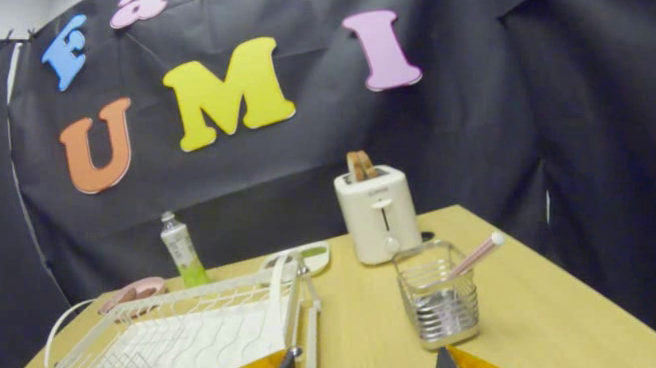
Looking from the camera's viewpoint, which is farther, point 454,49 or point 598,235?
point 454,49

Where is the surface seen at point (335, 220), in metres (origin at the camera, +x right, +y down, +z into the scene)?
(0.018, 0.111, 0.856)

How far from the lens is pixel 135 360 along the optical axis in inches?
13.56

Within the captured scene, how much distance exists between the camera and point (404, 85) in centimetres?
81.0

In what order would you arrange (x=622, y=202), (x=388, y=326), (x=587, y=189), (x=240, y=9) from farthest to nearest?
1. (x=240, y=9)
2. (x=587, y=189)
3. (x=622, y=202)
4. (x=388, y=326)

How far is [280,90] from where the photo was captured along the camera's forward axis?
807 millimetres

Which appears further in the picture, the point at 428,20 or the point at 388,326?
the point at 428,20

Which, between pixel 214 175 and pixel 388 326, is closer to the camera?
pixel 388 326

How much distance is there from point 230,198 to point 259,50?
46.4 cm

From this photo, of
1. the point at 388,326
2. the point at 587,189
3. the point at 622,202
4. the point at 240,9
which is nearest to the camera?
the point at 388,326

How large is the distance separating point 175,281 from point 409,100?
0.82 metres

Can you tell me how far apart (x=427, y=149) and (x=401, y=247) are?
0.40m

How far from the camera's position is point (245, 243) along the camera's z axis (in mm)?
853

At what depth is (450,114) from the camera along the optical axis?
82.1 cm

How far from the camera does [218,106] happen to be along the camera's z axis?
2.648 ft

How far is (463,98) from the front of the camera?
81.4 centimetres

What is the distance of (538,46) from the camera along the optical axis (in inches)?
25.67

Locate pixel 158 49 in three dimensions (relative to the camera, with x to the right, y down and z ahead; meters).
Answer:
(-0.506, -0.472, 0.769)

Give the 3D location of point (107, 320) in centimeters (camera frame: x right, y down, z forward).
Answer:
(-41.2, 25.2, 42.6)

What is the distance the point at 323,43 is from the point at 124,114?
23.88 inches

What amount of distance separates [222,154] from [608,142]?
947 mm

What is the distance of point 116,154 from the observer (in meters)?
0.80

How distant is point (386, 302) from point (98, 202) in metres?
0.90
